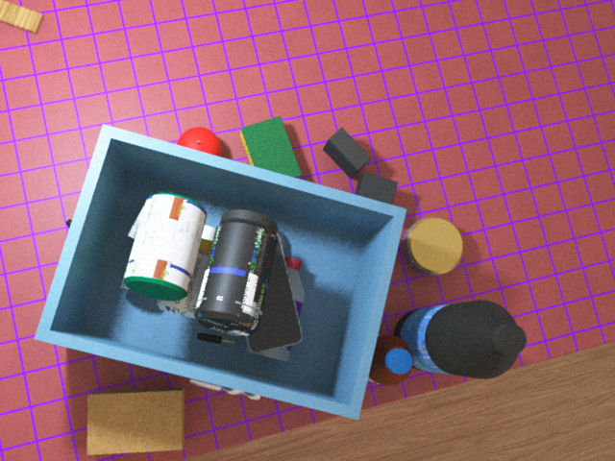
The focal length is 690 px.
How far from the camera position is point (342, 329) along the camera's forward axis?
987 mm

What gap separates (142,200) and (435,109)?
46.1cm

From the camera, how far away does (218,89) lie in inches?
40.20

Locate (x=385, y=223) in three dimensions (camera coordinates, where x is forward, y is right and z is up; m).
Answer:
(0.889, 0.101, 0.009)

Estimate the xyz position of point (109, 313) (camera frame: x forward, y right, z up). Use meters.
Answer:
(0.948, -0.273, -0.114)

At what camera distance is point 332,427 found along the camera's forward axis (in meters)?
1.860

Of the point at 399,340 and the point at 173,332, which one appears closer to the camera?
the point at 399,340

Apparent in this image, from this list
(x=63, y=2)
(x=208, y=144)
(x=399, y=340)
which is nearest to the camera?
(x=399, y=340)

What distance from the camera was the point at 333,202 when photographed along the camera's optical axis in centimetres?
85.5

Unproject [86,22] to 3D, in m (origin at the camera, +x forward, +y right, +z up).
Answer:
(1.011, -0.323, 0.305)

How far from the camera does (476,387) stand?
1929mm

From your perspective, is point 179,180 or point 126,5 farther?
point 126,5

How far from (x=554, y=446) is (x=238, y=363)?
131.9cm

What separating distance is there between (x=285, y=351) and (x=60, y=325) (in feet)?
0.945

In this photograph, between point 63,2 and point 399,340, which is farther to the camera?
point 63,2

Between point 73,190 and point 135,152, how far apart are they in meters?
0.165

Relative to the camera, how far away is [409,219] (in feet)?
3.375

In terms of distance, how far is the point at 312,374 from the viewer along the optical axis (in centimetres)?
97.2

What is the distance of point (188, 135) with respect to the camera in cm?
95.0

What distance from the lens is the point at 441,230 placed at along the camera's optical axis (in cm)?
99.6

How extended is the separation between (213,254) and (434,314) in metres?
0.279

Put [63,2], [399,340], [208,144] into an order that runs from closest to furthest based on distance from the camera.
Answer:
[399,340], [208,144], [63,2]

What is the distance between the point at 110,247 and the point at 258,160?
0.240 m
